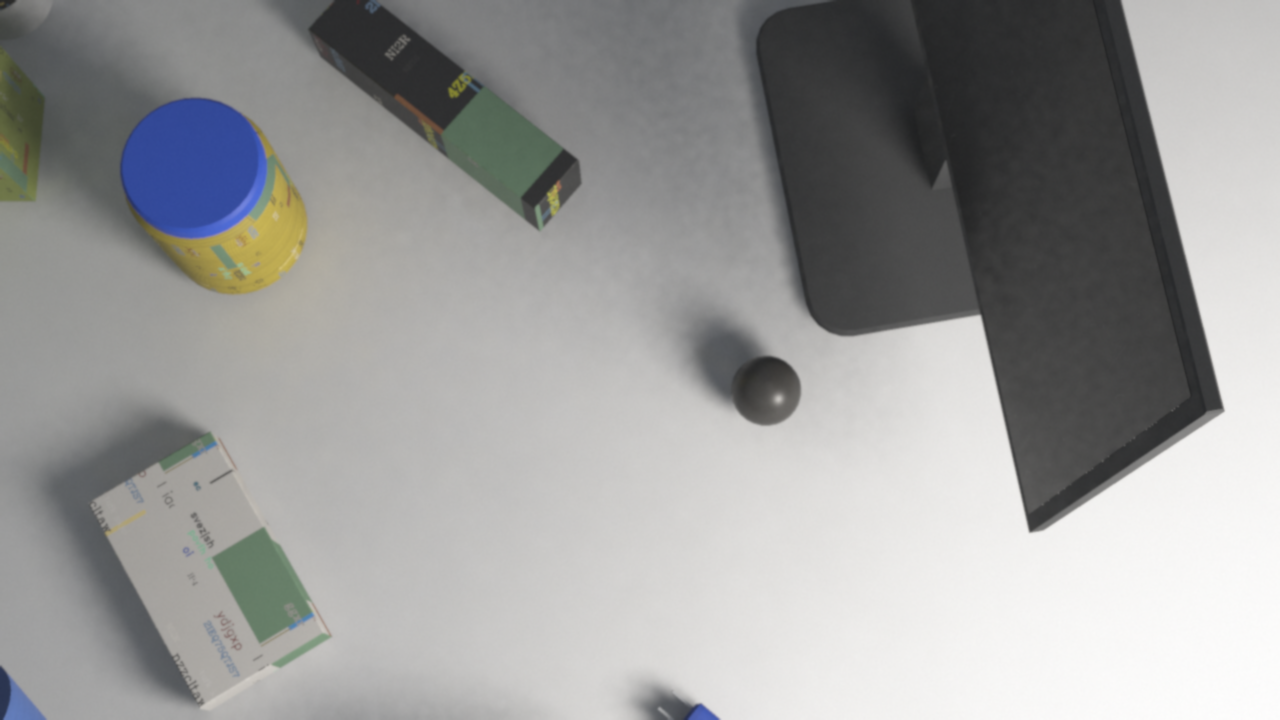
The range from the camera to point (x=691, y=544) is 42.9 inches.
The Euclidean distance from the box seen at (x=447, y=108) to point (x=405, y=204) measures 2.8 inches.
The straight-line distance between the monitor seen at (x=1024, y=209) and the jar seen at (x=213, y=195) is 17.6 inches.
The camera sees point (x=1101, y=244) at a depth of 30.0 inches.
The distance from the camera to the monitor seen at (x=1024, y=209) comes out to 34.5 inches.
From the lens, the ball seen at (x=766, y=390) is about 42.0 inches away.
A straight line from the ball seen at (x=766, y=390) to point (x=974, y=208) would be 6.7 inches long.
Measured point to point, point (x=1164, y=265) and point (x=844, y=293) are 17.1 inches apart.
